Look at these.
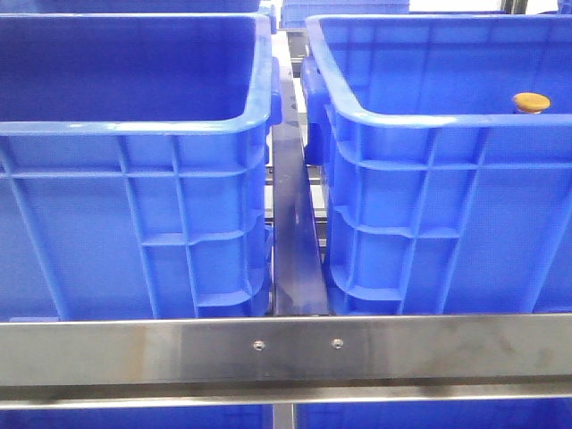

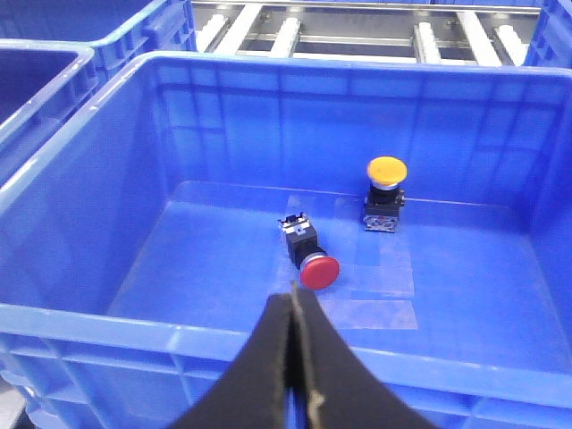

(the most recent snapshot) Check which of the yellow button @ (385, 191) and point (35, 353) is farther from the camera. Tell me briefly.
The yellow button @ (385, 191) is more distant.

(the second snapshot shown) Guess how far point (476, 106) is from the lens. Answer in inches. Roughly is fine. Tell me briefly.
It's about 16 inches away.

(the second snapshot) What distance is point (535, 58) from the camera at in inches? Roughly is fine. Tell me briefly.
It's 23 inches away.

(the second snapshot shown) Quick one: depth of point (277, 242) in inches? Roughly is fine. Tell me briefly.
Depth: 17 inches.

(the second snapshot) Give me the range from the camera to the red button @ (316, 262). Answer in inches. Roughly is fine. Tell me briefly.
I'd estimate 15 inches.

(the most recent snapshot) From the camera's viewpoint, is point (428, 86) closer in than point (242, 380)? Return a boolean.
false

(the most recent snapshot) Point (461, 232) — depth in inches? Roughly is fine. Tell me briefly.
Approximately 17 inches.

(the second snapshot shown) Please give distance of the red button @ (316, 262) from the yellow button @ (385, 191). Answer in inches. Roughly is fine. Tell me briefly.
About 4 inches, straight-line.

